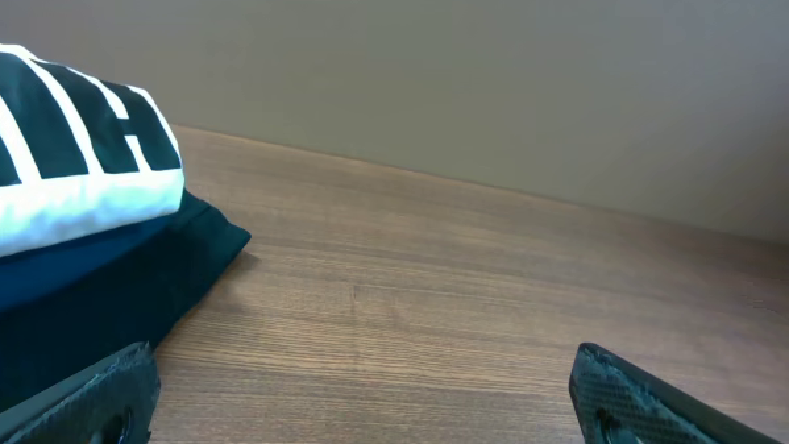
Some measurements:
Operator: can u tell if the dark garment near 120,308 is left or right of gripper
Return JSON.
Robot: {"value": "left"}
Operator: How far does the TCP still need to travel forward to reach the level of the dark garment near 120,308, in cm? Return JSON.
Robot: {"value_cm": 12.7}
